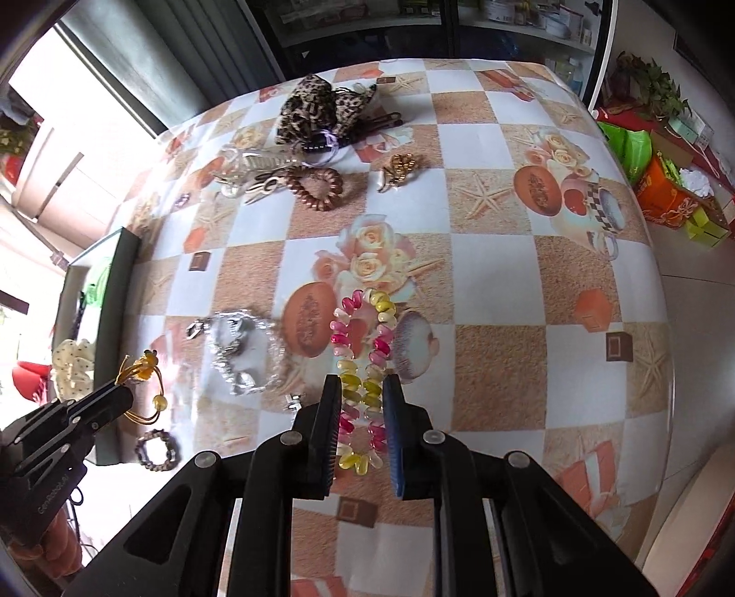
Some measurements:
the point at <348, 491> camera depth: 15.1cm.
the point at <249, 459> distance to camera: 7.2cm.
the point at <424, 103> observed depth: 23.2cm.
